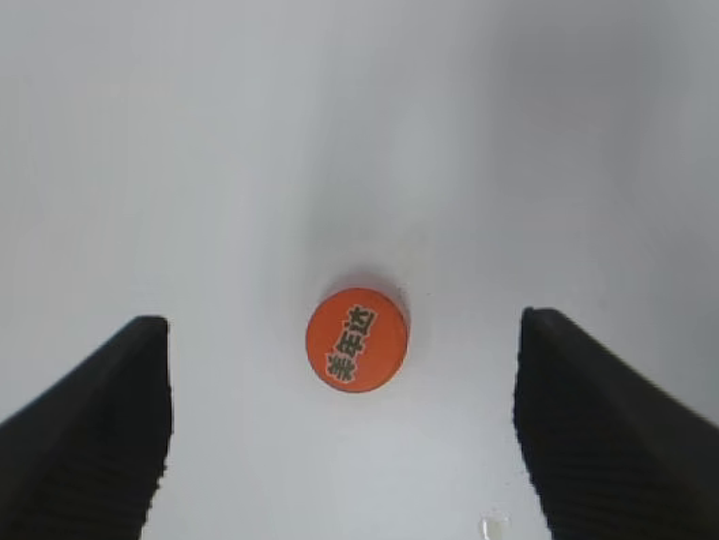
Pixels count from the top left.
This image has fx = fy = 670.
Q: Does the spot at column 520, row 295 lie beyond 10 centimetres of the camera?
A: Yes
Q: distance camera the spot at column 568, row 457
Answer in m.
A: Around 0.100 metres
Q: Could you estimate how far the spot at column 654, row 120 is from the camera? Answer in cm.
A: Around 18.6 centimetres
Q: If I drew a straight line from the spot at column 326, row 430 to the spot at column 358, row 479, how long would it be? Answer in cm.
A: Around 1.8 centimetres
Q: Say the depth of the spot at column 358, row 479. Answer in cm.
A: Around 21.0 centimetres
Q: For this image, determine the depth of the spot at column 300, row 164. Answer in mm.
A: Around 206 millimetres
